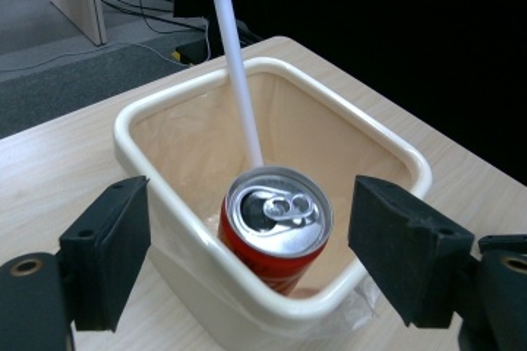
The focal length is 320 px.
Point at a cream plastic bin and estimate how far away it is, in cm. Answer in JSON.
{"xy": [158, 100], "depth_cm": 20.1}
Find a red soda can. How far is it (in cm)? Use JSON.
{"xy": [275, 225], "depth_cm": 15.3}
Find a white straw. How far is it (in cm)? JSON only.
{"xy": [239, 81], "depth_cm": 22.8}
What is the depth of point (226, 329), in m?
0.217
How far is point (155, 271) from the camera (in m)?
0.286
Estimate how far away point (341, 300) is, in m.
0.141
